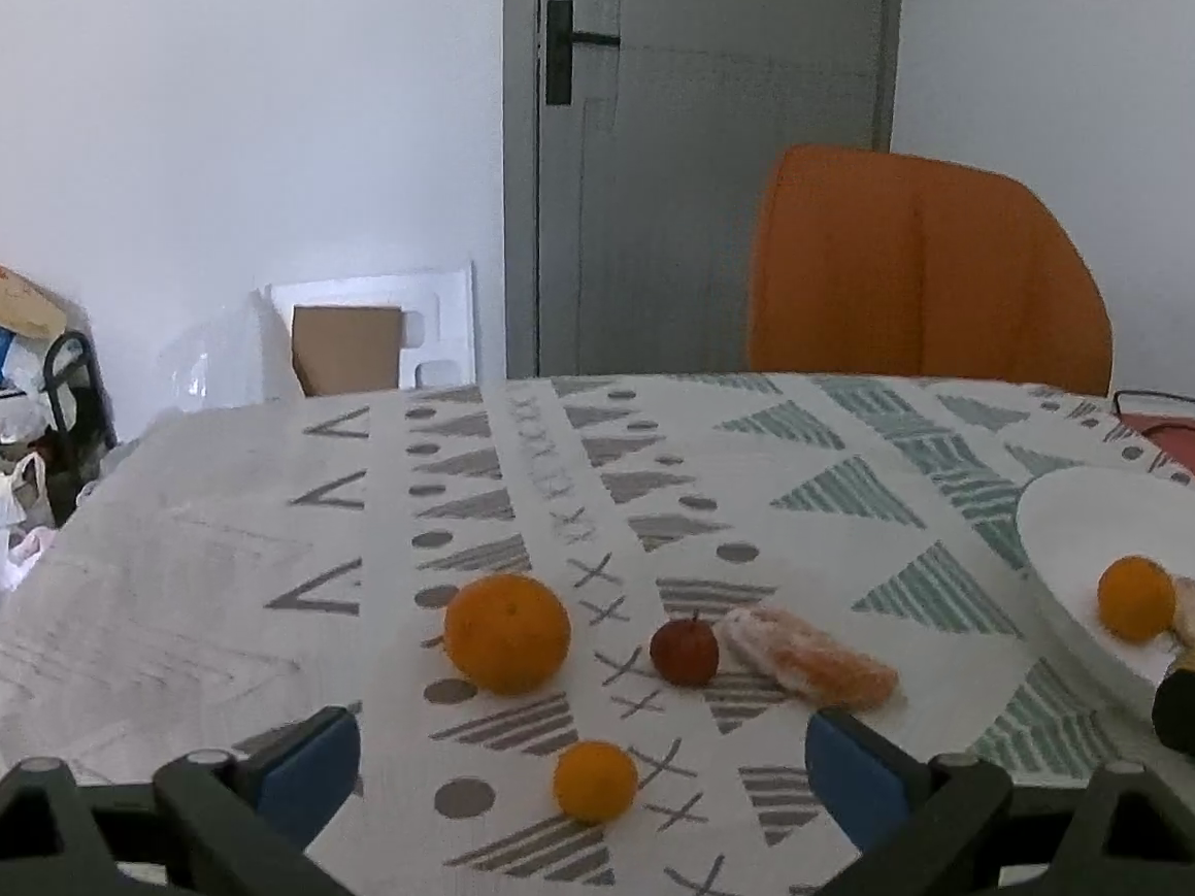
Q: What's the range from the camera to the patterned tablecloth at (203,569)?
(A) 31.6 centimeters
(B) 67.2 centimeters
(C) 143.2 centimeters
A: A
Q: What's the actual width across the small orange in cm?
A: 2.5 centimeters
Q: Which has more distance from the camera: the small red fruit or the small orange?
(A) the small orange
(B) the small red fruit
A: B
